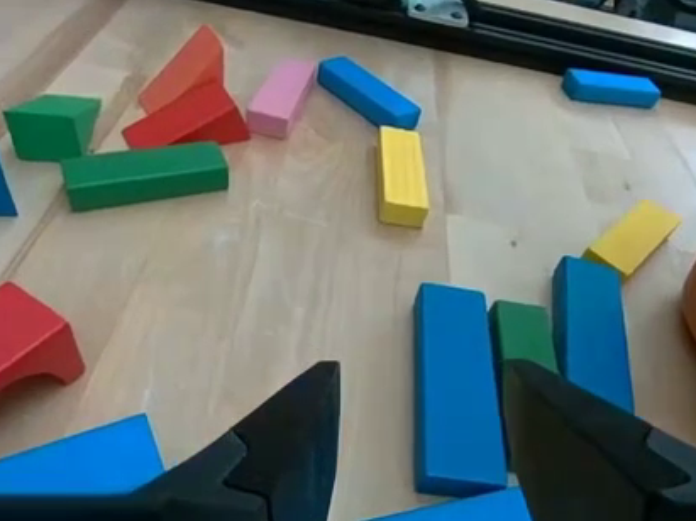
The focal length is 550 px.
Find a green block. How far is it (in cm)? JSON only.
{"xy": [132, 176], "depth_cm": 25.5}
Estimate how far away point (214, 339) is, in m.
0.220
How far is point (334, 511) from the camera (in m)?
0.183
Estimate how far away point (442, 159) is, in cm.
33.9
